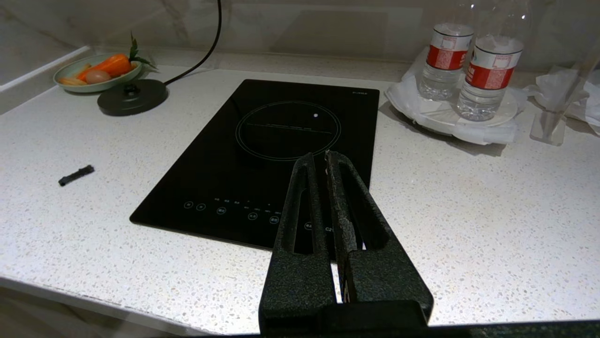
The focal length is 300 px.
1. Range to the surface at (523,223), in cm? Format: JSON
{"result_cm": 39.7}
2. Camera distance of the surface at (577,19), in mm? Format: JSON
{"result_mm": 554}
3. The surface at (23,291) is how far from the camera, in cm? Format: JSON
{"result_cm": 37.3}
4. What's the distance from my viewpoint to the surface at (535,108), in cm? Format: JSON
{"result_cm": 59.0}
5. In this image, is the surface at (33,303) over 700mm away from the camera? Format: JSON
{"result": false}
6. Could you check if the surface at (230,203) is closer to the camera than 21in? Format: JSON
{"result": true}
